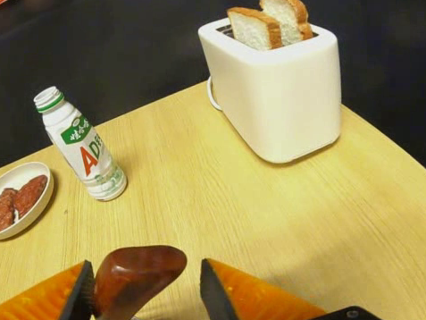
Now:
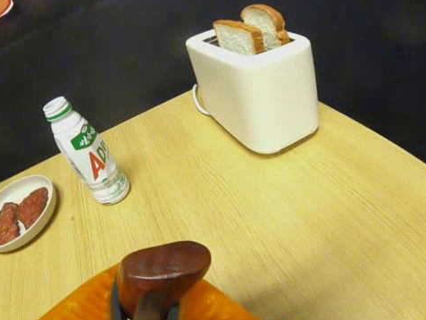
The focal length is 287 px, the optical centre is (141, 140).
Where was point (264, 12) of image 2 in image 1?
[285, 0]
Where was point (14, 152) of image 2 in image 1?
[21, 135]
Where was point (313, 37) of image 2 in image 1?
[340, 33]
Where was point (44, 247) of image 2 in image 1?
[34, 238]
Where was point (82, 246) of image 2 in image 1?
[70, 241]
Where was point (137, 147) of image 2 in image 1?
[142, 140]
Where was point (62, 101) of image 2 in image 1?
[53, 92]
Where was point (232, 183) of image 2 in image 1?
[233, 190]
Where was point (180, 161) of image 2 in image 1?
[183, 159]
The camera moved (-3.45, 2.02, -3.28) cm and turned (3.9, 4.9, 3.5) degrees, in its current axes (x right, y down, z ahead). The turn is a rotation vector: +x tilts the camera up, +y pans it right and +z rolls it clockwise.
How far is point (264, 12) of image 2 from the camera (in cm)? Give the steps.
In image 1: (285, 0)
Lens distortion: too large to triangulate
Depth ≈ 30.5 cm
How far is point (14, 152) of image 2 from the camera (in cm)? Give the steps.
In image 1: (21, 135)
Lens distortion: too large to triangulate
Depth ≈ 71.3 cm
